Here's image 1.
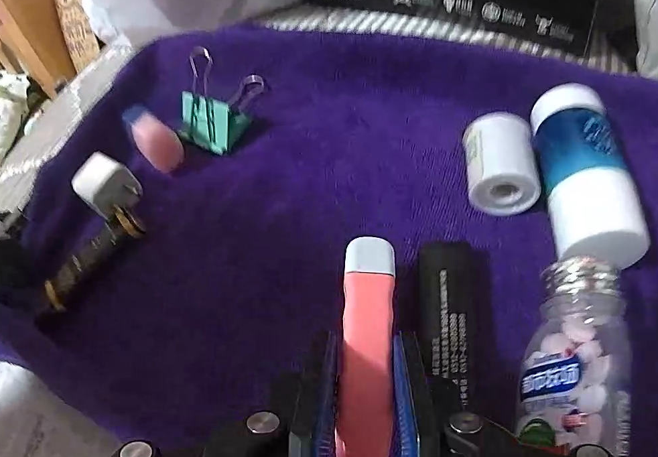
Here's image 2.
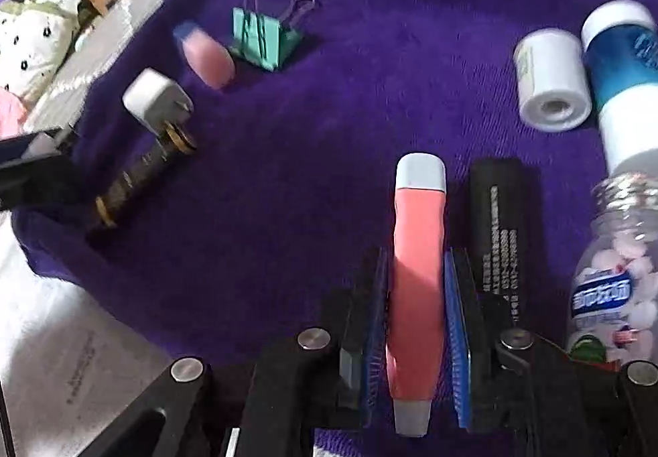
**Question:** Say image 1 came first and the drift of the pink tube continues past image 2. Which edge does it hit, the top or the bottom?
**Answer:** the top

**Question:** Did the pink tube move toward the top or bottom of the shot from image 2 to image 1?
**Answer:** bottom

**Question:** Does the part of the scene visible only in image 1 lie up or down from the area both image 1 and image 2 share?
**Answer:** up

